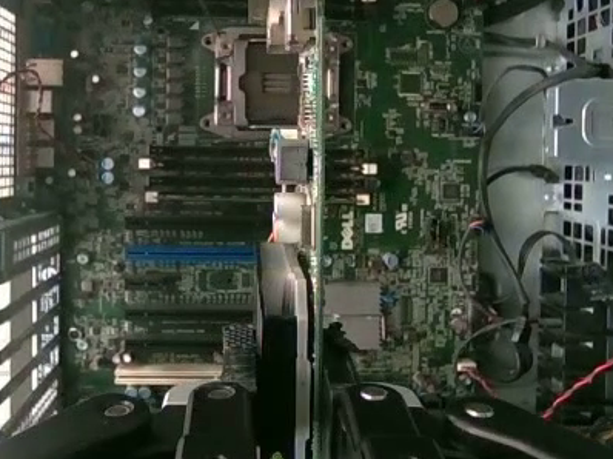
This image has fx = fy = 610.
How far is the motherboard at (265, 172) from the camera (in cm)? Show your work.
Physical size ≈ 29.8 cm
Opposite edges: (36, 172), (475, 172)
Size in pixels = 475 - 36 = 439 px
Distance from the camera = focal length · physical size / size in pixels = 610 · 29.8 / 439 = 41.4 cm
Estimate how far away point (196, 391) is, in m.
0.108
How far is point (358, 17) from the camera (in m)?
0.414
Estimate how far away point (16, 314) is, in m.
0.329
